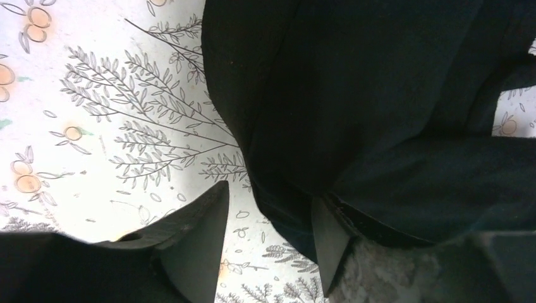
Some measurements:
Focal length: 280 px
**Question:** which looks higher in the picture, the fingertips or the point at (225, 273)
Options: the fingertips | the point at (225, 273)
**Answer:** the fingertips

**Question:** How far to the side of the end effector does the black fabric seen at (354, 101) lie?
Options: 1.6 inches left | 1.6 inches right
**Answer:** 1.6 inches right

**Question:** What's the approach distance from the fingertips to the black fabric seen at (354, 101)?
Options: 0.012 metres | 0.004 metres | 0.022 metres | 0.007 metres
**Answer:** 0.022 metres

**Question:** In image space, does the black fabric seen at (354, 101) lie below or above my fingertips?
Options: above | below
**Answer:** above

